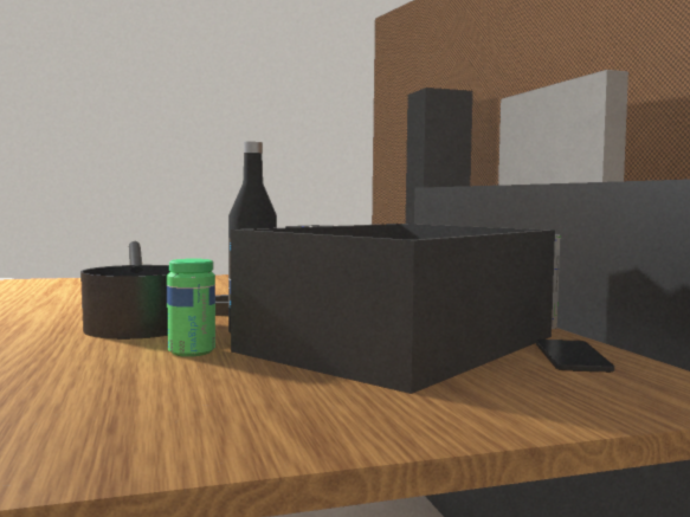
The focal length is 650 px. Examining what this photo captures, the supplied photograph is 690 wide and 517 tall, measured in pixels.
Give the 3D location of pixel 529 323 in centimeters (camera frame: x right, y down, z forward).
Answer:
(27.3, 9.7, 95.9)

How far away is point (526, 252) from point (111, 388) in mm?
578

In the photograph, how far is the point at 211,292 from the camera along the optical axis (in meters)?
0.887

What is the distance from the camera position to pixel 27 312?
3.925 feet

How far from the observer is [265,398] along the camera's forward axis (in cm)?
70.4

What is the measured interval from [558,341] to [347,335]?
1.194 feet

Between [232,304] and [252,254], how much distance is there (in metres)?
0.082

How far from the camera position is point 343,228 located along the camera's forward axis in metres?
1.066

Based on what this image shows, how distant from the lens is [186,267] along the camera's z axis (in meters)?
0.867

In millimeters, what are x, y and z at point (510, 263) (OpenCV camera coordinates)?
(229, 7, 896)

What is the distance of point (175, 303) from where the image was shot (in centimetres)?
87.3

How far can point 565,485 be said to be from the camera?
125.5 cm

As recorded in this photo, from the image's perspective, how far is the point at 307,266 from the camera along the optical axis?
80.9 cm

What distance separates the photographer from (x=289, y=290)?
83.1 cm

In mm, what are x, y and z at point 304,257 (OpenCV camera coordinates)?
(-50, -1, 811)

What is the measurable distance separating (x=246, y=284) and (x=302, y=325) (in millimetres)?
111
